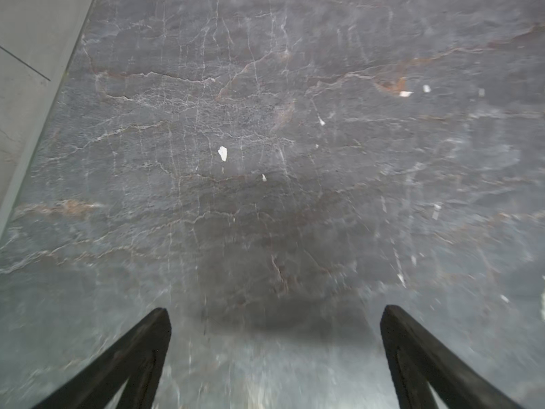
the point at x=392, y=183 z-depth: 14 cm
camera distance difference the point at x=45, y=145 vs the point at x=286, y=258: 4 cm
3D distance between the point at x=286, y=258 and the point at x=14, y=208: 21 cm
the point at x=111, y=215 depth estimate: 16 cm
deeper object, the point at x=14, y=208 vs the point at x=141, y=289: the point at x=14, y=208
distance between the point at x=392, y=183 and the point at x=111, y=215: 19 cm
Euclidean the point at x=45, y=145–the point at x=141, y=289: 14 cm
the point at x=70, y=259 range from camera: 16 cm
